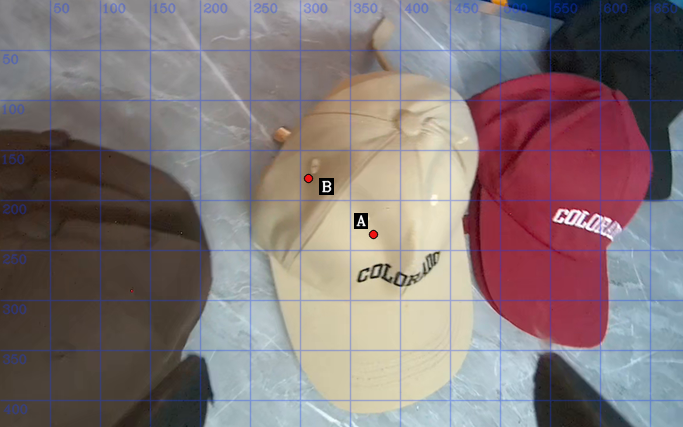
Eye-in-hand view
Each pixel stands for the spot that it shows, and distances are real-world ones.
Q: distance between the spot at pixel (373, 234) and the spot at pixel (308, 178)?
about 58 millimetres
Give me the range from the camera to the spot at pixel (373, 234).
about 279 millimetres
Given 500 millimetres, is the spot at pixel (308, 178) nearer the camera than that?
yes
